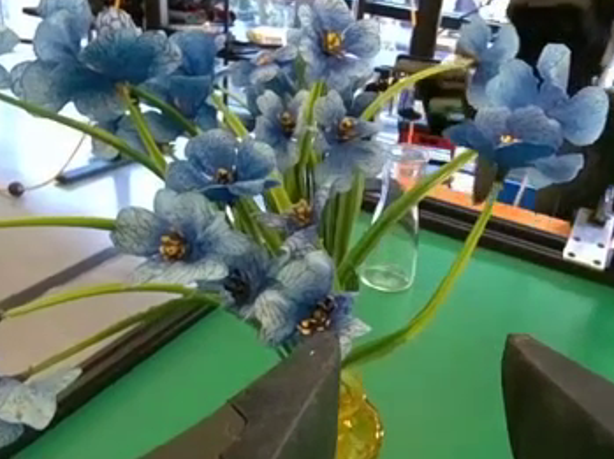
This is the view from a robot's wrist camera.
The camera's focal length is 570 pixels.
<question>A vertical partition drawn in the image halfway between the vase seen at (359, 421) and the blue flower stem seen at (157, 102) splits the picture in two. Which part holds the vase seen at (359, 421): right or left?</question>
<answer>Right</answer>
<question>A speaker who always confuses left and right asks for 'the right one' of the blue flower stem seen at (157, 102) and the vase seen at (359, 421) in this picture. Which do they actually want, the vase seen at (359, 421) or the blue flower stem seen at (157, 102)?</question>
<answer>The blue flower stem</answer>
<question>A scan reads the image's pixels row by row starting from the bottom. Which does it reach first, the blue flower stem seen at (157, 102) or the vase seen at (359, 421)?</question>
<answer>The vase</answer>
